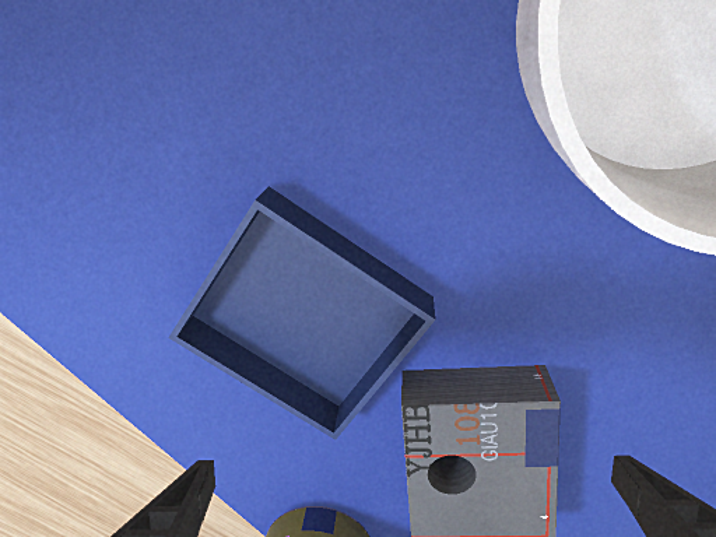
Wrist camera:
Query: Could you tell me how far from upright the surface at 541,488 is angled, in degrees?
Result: Around 90 deg.
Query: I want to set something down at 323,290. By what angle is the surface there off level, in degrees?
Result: Around 0 deg.
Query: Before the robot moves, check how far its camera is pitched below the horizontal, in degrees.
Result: Around 69 deg.
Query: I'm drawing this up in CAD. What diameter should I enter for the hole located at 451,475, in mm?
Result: Around 19 millimeters.
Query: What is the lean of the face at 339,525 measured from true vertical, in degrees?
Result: Around 0 deg.
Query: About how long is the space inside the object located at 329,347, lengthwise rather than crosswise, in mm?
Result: Around 74 millimeters.
